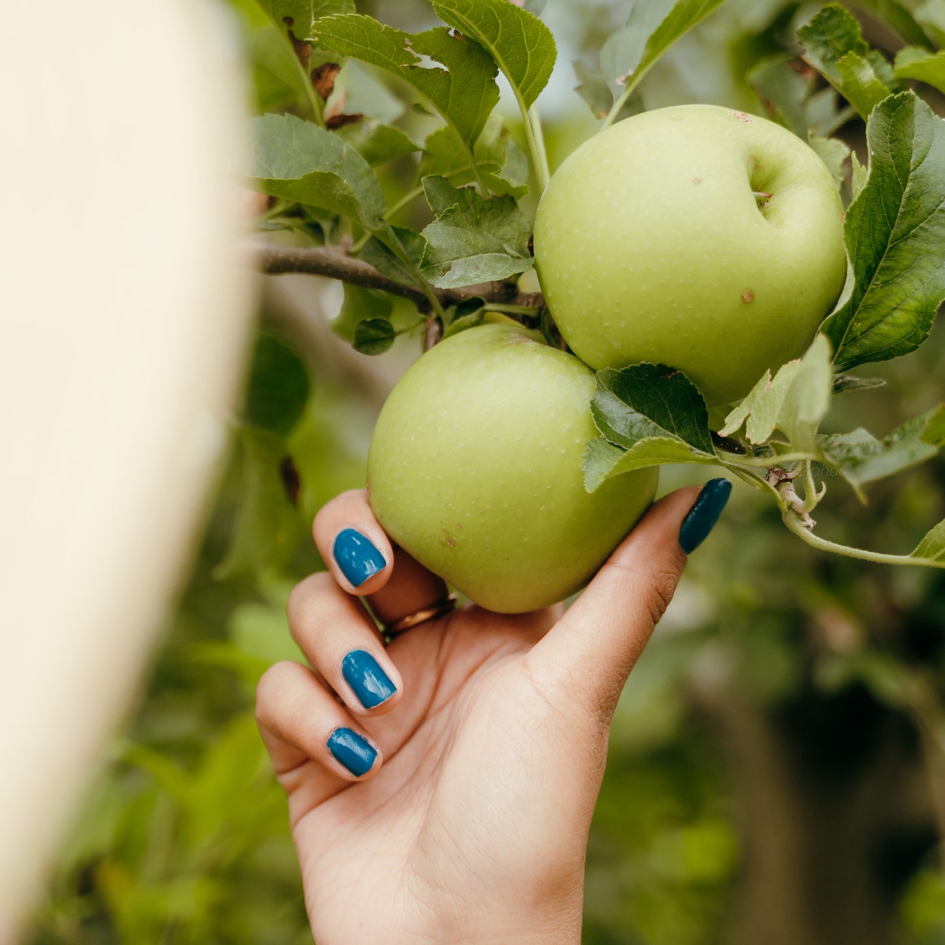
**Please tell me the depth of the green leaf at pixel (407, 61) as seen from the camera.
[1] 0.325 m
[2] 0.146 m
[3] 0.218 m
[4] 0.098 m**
[1] 0.325 m

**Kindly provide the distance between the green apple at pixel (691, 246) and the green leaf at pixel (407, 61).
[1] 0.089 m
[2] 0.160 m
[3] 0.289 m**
[1] 0.089 m

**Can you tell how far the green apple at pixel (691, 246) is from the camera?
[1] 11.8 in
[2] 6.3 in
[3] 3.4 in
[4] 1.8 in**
[1] 11.8 in

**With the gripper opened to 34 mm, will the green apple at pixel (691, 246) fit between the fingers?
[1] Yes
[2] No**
[2] No

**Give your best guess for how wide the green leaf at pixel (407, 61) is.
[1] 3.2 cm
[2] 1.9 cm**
[1] 3.2 cm

